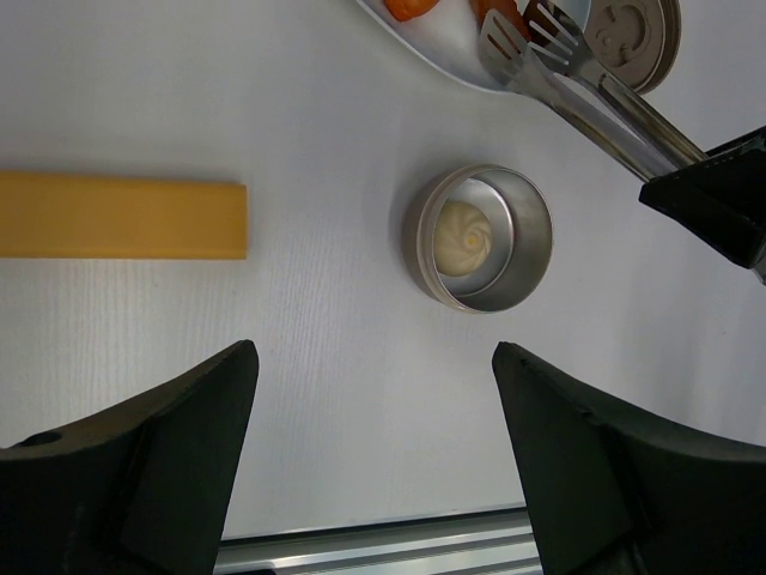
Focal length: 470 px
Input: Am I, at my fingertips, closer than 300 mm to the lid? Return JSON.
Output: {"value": false}
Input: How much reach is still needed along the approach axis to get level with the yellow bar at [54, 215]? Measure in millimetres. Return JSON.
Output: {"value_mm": 128}
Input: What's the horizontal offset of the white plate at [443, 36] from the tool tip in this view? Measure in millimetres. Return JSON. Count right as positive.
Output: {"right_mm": 45}
